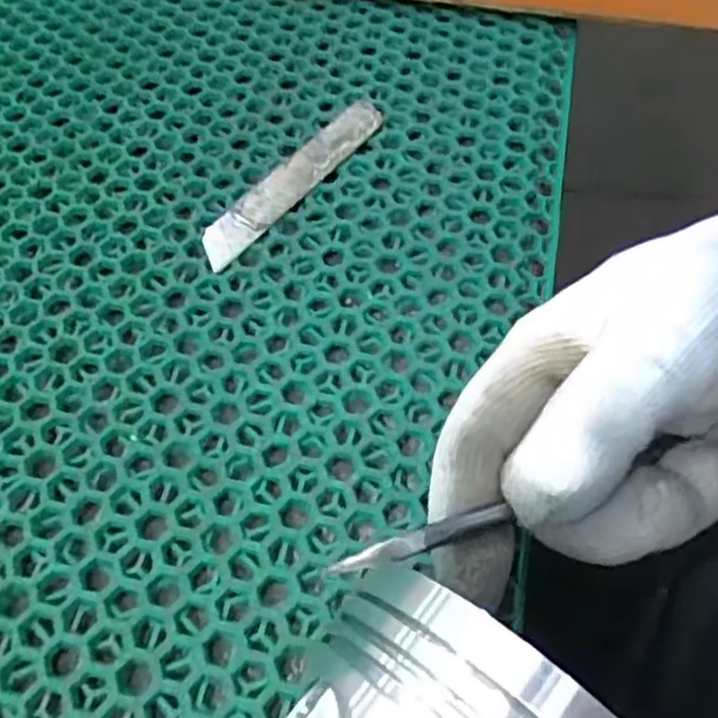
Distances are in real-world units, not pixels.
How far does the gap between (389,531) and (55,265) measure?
0.162 meters

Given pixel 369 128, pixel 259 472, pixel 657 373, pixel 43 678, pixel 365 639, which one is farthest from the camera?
pixel 369 128

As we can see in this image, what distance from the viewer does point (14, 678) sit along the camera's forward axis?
0.198 meters

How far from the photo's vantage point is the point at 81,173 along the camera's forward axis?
0.296 meters

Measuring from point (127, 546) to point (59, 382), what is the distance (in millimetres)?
67

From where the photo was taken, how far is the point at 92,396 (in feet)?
0.799

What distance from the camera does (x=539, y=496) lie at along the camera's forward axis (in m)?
0.176

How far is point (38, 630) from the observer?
0.205 metres

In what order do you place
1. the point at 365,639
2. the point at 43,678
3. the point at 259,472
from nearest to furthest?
the point at 365,639 → the point at 43,678 → the point at 259,472

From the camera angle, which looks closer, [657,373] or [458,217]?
[657,373]

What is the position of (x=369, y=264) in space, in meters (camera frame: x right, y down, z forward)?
(0.004, -0.035, 0.269)

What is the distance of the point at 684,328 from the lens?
0.177 metres

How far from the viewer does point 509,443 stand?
0.189 m

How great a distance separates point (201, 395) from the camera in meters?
0.245

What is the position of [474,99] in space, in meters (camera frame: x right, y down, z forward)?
(0.050, -0.114, 0.314)

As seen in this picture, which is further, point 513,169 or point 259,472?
point 513,169

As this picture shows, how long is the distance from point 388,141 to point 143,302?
0.122 metres

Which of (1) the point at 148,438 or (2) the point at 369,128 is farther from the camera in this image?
(2) the point at 369,128

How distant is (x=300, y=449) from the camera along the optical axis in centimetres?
23.1

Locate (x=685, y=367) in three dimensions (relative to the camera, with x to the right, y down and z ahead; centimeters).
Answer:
(7.9, 0.2, 17.4)

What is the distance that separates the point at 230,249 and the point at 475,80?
13.7cm

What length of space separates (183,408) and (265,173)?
0.111 metres

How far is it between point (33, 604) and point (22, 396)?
72 mm
